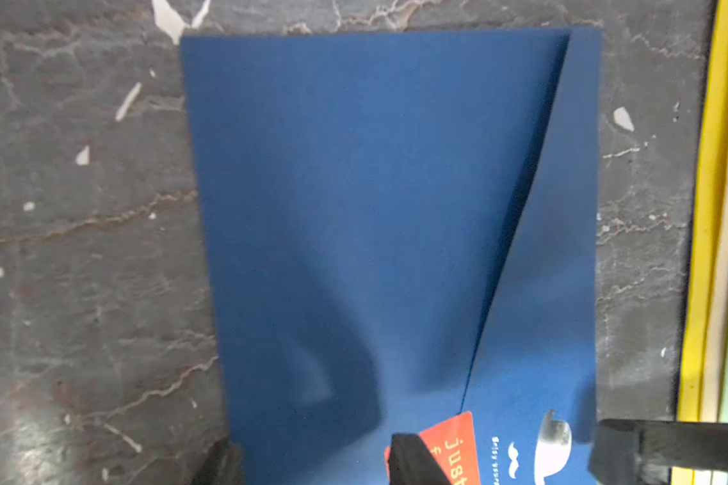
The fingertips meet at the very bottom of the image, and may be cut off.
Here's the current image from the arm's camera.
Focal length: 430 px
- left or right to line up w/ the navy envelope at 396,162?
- Right
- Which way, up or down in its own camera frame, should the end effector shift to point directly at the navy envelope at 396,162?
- Up
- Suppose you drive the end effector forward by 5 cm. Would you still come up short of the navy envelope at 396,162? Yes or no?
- No
